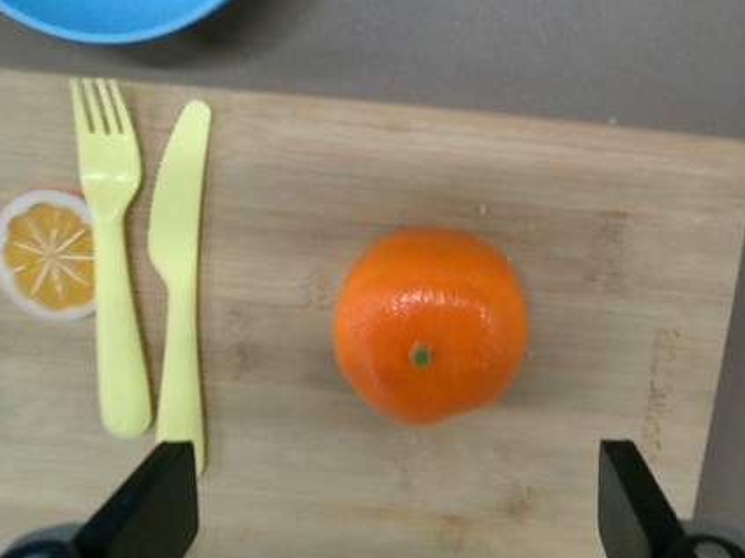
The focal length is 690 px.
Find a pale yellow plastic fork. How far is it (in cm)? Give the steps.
Location: (110, 243)
Edge pixels: (102, 79), (134, 437)
Span in the image = sqrt((134 - 102)^2 + (437 - 79)^2) = 359 px
Real span: about 15.8 cm
Distance = focal length * real span / span in the image = 690 * 15.8 / 359 = 30.4 cm
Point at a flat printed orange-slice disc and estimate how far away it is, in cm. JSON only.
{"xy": [44, 252], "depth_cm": 29.1}
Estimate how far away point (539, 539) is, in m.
0.316
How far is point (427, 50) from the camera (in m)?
0.289
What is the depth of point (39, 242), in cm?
29.0
